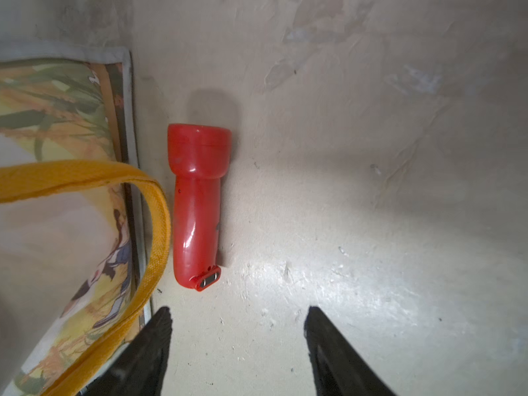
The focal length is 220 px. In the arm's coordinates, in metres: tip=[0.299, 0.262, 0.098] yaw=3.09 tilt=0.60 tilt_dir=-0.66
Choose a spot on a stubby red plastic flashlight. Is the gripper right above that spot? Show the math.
Stubby red plastic flashlight: pixel (200, 145)
Going straight down, the gripper lands at: (294, 256)
Error right in the image ≈ -0.055 m
Error up in the image ≈ 0.074 m
Image right, in the arm's axes = (cos(yaw), sin(yaw)) = (cos(3.09), sin(3.09)) = (-0.999, 0.052)
Image up, in the arm's axes = (-sin(yaw), cos(yaw)) = (-0.052, -0.999)
Move = error right · image right + error up · image up = -0.055 · (-0.999, 0.052) + 0.074 · (-0.052, -0.999) = (0.051, -0.077) m
Goal = tip + move = (0.299, 0.262) + (0.051, -0.077) = (0.350, 0.185) m
Length of the move = √(0.051² + (-0.077)²) = 0.092 m
Lined up (within 0.02 m)? 0.092 ≥ 0.02, so no
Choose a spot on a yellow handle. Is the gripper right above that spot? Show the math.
Yellow handle: pixel (30, 180)
Going straight down, the gripper lands at: (294, 256)
Error right in the image ≈ -0.096 m
Error up in the image ≈ 0.055 m
Image right, in the arm's axes = (cos(yaw), sin(yaw)) = (cos(3.09), sin(3.09)) = (-0.999, 0.052)
Image up, in the arm's axes = (-sin(yaw), cos(yaw)) = (-0.052, -0.999)
Move = error right · image right + error up · image up = -0.096 · (-0.999, 0.052) + 0.055 · (-0.052, -0.999) = (0.093, -0.060) m
Goal = tip + move = (0.299, 0.262) + (0.093, -0.060) = (0.392, 0.202) m
Length of the move = √(0.093² + (-0.060)²) = 0.111 m
Lined up (within 0.02 m)? 0.111 ≥ 0.02, so no
